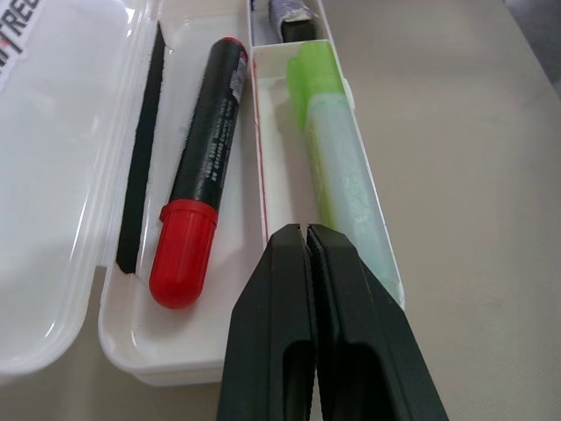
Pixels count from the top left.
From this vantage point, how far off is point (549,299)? 11.3 centimetres.
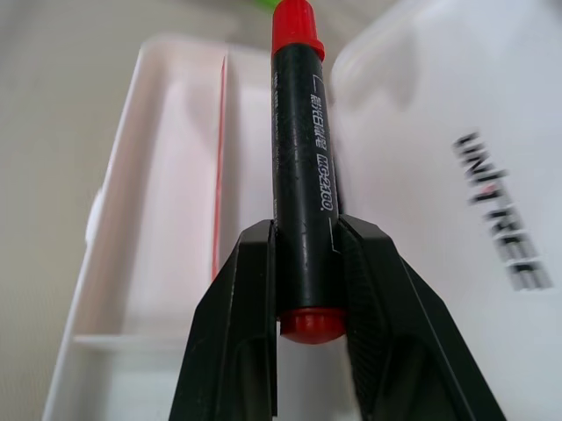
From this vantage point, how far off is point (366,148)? 15.1 centimetres.
